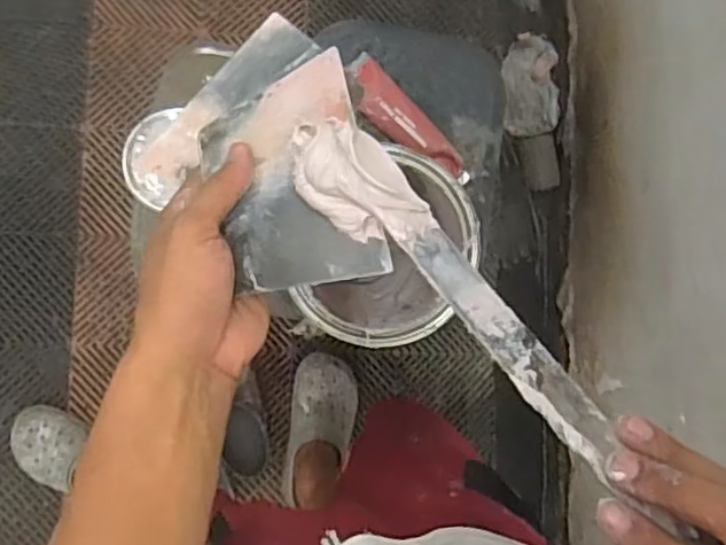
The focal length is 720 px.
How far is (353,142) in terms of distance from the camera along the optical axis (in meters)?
0.38

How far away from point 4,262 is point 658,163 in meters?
1.17

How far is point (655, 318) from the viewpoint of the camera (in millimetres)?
1184

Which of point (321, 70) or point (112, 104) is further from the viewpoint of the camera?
point (112, 104)

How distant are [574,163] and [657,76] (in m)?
0.36

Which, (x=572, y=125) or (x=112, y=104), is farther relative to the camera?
(x=572, y=125)

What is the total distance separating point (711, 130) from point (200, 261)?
2.934ft

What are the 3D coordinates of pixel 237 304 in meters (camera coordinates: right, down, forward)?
(-0.071, 0.016, 0.405)

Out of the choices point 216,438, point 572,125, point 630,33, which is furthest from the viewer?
point 572,125

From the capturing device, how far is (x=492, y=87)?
0.80 metres

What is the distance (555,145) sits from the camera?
156.5cm

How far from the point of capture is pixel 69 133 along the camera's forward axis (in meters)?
1.34

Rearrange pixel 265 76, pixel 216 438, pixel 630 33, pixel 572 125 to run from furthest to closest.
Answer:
1. pixel 572 125
2. pixel 630 33
3. pixel 265 76
4. pixel 216 438

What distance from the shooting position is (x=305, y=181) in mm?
382

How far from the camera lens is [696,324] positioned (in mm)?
1069

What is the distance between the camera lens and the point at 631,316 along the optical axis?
1.26 m

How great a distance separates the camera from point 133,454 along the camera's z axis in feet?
1.17

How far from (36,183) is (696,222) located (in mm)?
1140

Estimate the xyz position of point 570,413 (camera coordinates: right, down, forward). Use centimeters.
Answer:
(9.8, 6.5, 34.9)

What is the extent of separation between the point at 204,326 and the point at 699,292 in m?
0.89

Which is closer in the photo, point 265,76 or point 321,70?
point 321,70

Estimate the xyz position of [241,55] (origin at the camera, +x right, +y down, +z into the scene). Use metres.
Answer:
(-0.084, -0.150, 0.480)

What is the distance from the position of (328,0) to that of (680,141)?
0.70 m
